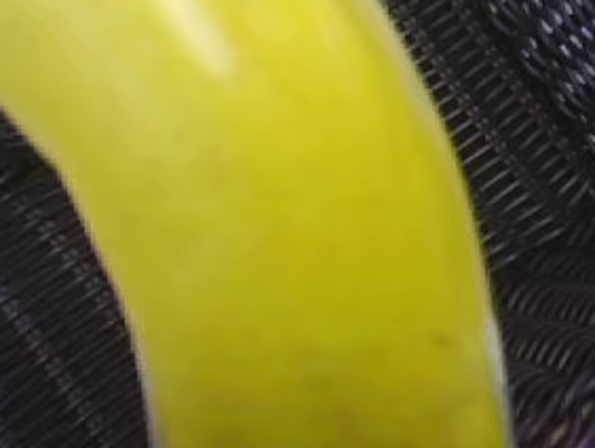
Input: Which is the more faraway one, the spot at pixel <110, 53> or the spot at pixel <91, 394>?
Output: The spot at pixel <91, 394>, it's more distant.
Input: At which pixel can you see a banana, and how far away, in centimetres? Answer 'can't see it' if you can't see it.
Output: <275, 267>, 8.4 centimeters
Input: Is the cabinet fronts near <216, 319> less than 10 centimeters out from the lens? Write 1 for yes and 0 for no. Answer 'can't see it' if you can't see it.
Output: can't see it
